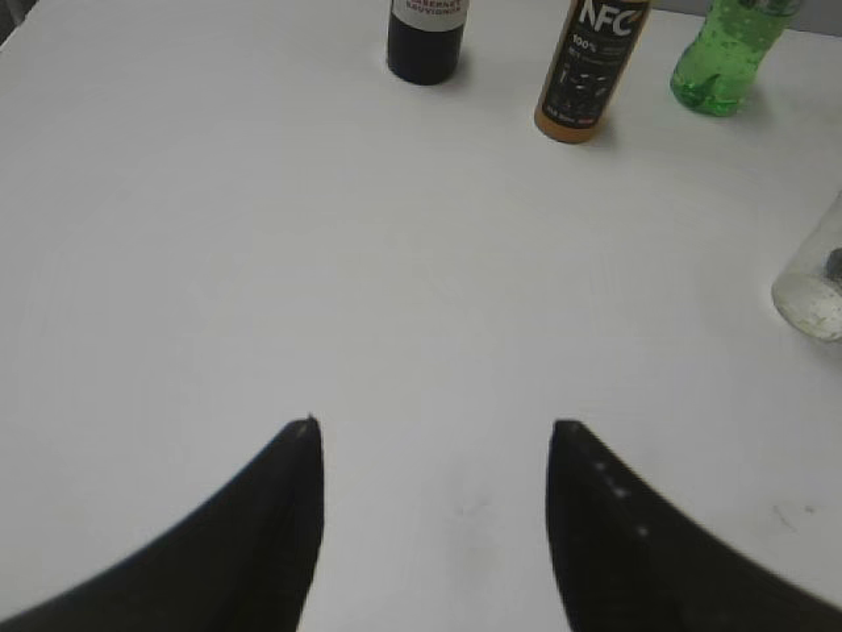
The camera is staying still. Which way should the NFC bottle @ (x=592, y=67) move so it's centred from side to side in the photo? Left
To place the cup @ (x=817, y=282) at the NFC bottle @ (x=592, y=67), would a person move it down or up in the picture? Up
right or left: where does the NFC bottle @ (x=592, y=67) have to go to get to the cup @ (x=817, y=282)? Right
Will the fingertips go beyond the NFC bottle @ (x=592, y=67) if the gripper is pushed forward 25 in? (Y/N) Y
